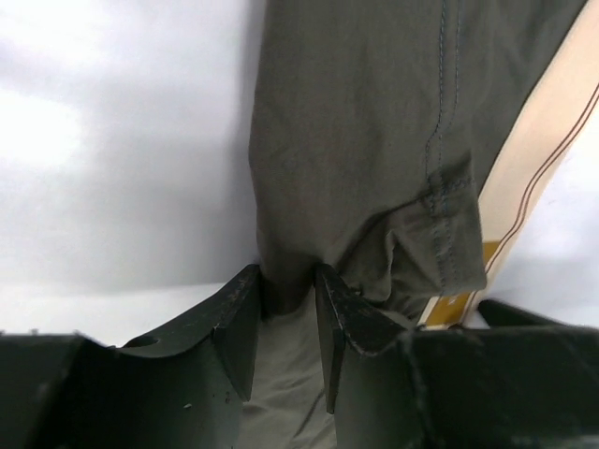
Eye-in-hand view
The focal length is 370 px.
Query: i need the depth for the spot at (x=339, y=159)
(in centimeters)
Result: 12.8 centimeters or so.
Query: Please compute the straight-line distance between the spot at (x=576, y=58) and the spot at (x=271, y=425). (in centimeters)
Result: It comes to 22.6 centimeters.
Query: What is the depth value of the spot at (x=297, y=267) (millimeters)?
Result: 144 millimeters from the camera.
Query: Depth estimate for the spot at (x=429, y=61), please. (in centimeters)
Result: About 11.9 centimeters from the camera.
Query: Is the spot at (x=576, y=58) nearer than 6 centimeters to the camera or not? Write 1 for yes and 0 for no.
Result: 0
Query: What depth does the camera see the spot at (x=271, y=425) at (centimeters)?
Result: About 20.9 centimeters.
